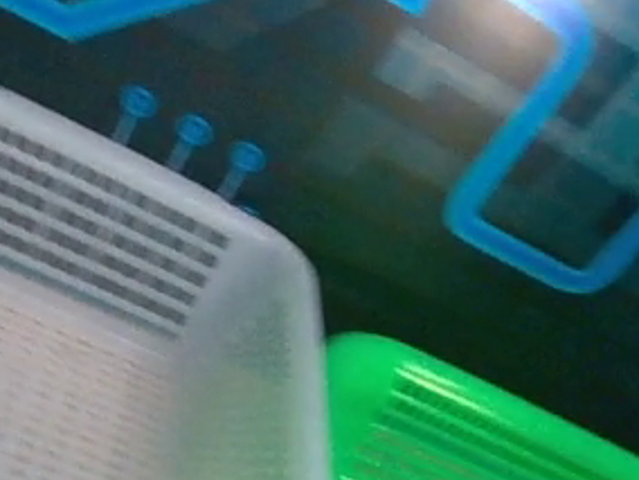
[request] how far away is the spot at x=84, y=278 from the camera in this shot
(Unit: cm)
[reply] 51.7
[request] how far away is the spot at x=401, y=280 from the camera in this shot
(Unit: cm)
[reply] 60.2
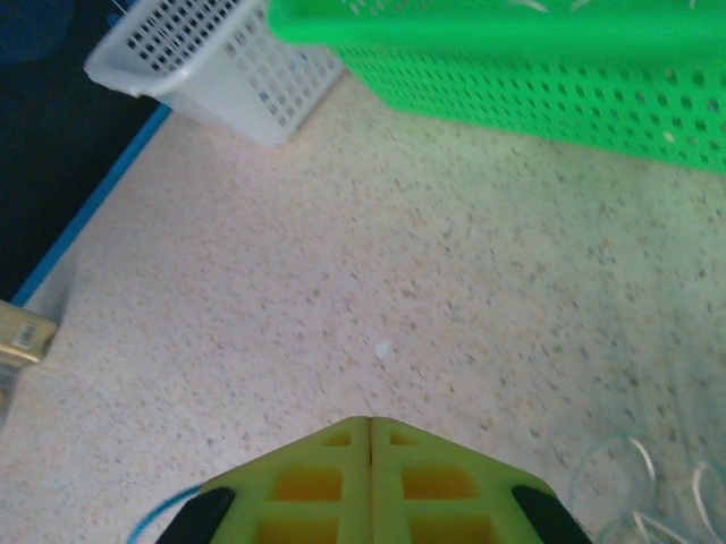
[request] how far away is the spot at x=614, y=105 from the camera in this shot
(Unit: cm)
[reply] 16.6
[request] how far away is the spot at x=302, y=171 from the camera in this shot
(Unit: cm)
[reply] 33.9
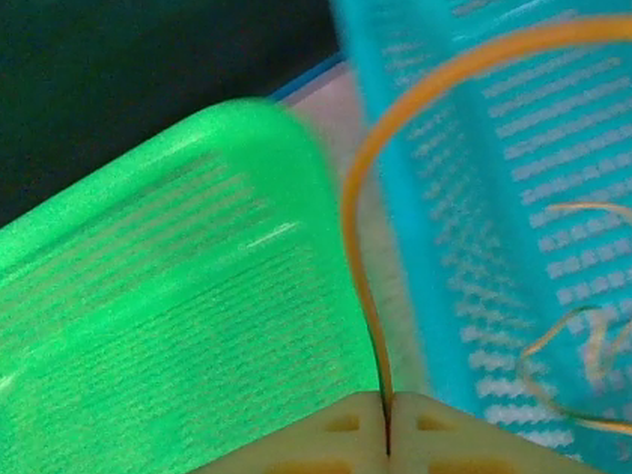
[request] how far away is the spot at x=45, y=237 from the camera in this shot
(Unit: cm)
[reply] 36.8
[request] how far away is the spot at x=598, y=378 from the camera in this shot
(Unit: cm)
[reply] 27.2
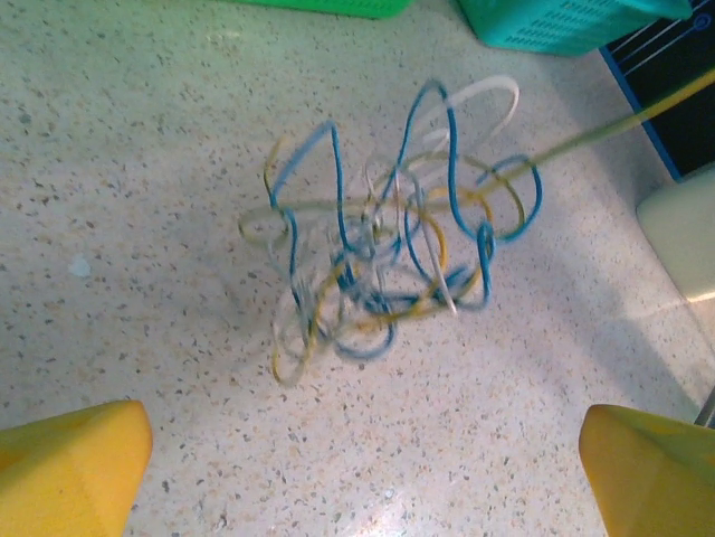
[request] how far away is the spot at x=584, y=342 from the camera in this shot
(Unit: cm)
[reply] 33.5
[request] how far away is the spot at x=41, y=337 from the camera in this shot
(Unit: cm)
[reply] 16.3
